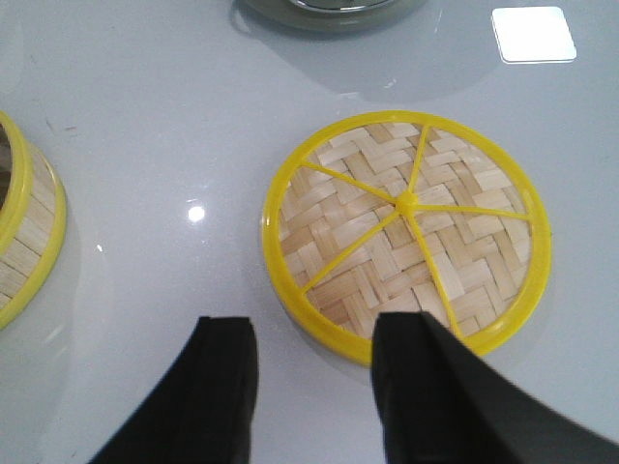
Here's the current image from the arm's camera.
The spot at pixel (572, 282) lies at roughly 37 cm from the camera.
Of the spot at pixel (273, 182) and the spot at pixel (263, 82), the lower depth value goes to the spot at pixel (273, 182).
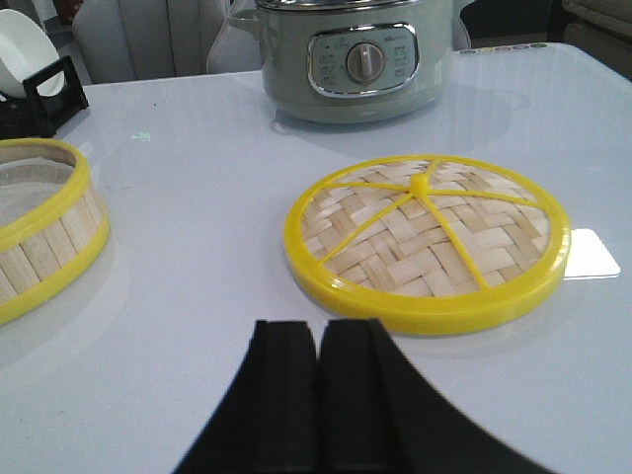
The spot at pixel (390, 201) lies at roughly 38 cm from the camera.
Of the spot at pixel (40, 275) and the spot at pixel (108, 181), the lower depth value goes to the spot at pixel (40, 275).
